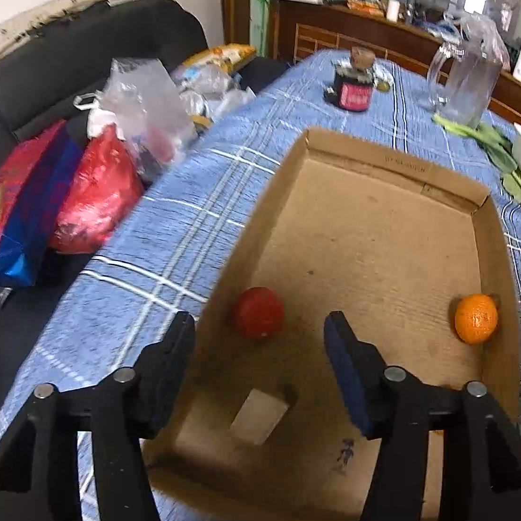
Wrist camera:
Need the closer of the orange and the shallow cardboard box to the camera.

The orange.

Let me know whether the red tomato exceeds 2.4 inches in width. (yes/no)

No.

